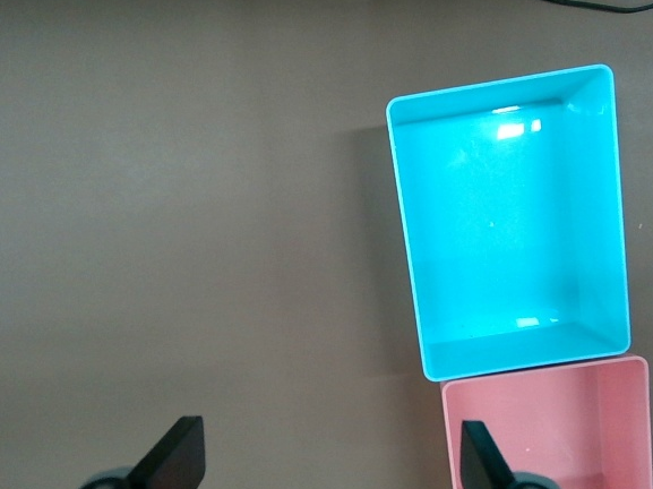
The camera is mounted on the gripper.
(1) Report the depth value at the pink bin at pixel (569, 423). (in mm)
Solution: 607 mm
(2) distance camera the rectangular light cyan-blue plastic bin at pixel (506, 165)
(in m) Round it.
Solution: 0.56 m
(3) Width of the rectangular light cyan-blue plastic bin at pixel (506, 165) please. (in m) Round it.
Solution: 0.25 m
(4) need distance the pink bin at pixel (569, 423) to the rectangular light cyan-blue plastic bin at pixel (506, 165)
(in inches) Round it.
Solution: 14 in
